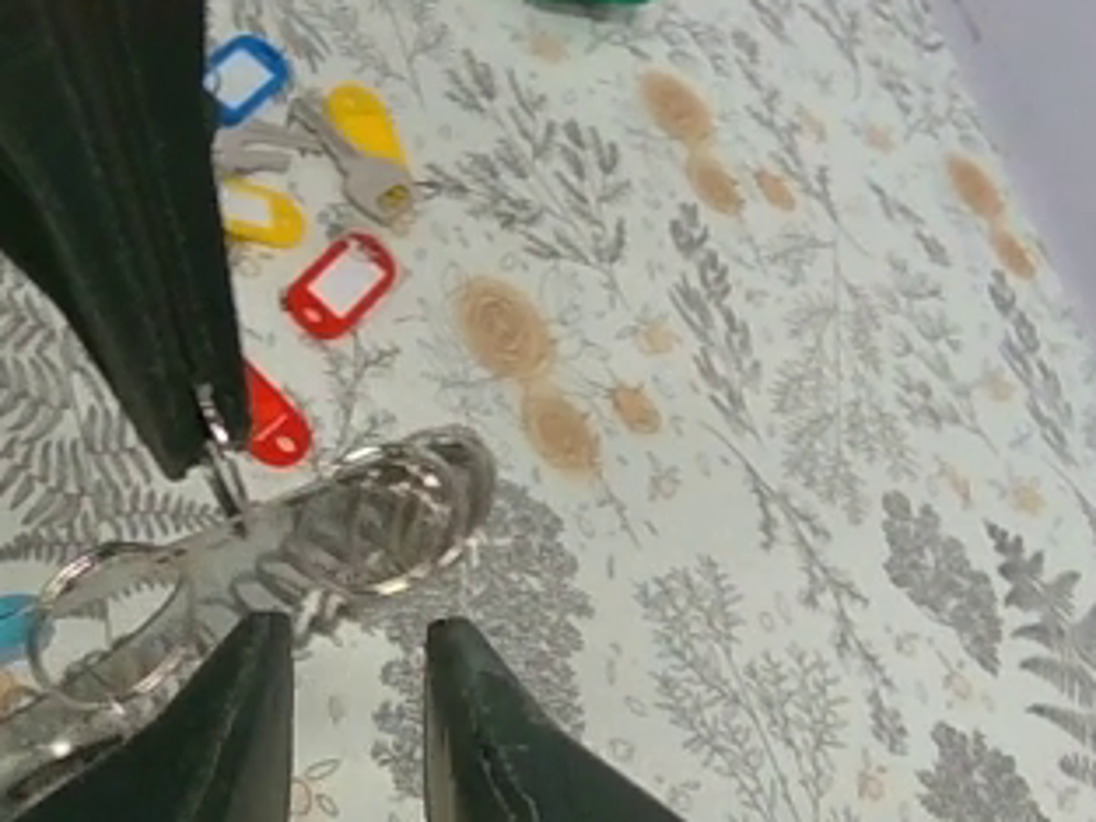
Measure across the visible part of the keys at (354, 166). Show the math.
Physical span ≈ 4.9 cm
Opposite edges: (292, 116), (407, 208)
Span in pixels = √((407 − 292)² + (208 − 116)²) = 147 px
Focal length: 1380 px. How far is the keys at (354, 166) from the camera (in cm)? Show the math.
Depth = focal length × physical span / span in pixels = 1380 × 4.9 / 147 = 46.0 cm
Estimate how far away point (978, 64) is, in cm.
75.6
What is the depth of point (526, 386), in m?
0.450
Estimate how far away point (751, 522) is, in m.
0.472
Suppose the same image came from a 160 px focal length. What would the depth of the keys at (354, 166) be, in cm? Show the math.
Depth = focal length × physical span / span in pixels = 160 × 4.9 / 147 = 5.3 cm
